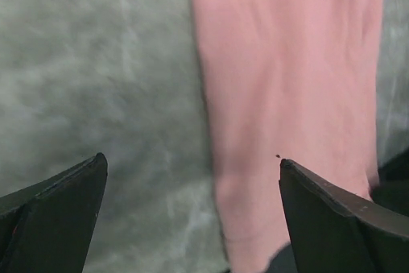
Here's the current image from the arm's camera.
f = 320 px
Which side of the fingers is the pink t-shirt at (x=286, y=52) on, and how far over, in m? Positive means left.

-0.066

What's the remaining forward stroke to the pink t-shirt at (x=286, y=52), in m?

0.113

